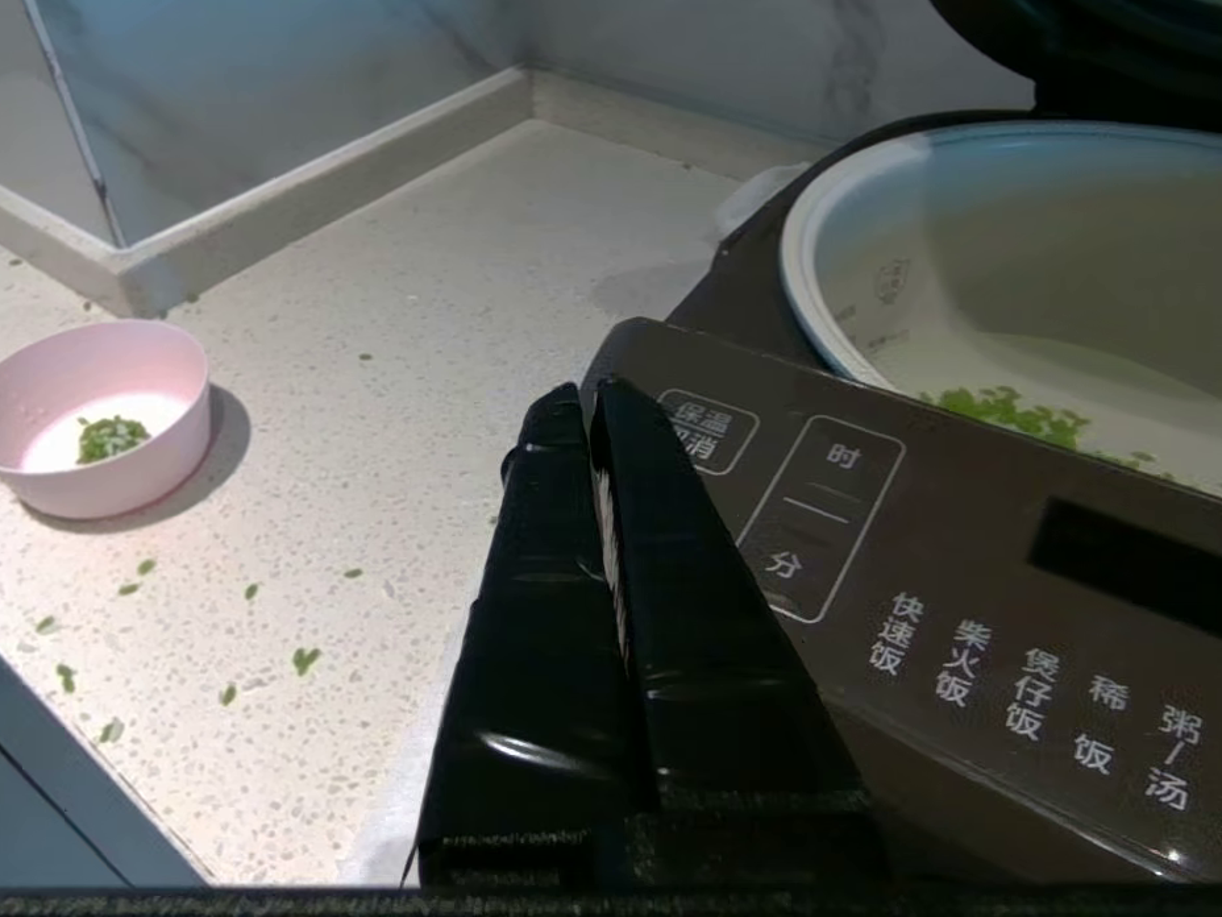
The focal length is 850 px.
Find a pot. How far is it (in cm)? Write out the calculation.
Location: (1069, 272)
Opposite edges: (1068, 412), (1160, 129)
Size in pixels = √((1160 − 1068)² + (412 − 129)²) = 298 px
Actual size ≈ 11.8 cm
Distance from the camera = focal length × actual size ÷ size in pixels = 850 × 11.8 ÷ 298 = 33.7 cm
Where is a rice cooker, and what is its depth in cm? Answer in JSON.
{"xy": [1004, 601], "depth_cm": 14.2}
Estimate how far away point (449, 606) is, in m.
0.378
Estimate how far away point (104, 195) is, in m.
0.501
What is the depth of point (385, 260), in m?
0.593
